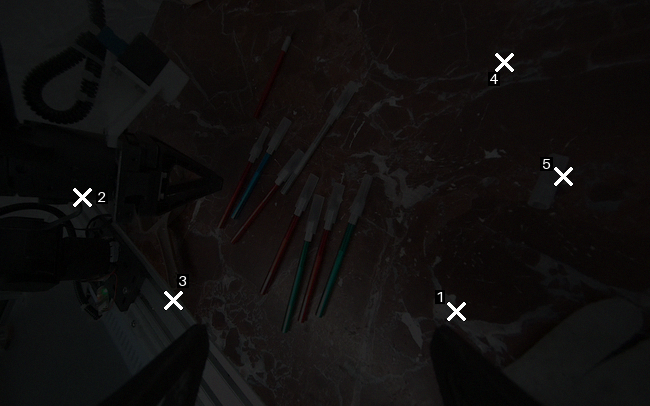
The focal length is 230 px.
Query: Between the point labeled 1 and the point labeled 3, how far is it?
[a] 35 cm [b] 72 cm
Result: a
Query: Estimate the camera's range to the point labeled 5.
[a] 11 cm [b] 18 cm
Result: b
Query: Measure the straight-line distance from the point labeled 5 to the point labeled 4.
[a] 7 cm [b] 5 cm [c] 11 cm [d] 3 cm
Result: c
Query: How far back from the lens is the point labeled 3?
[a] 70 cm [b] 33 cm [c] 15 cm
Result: b
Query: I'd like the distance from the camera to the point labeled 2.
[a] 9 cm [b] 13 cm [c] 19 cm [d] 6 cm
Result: c
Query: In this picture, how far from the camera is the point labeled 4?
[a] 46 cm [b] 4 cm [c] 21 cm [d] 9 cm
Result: c
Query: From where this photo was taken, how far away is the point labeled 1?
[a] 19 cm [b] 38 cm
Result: a
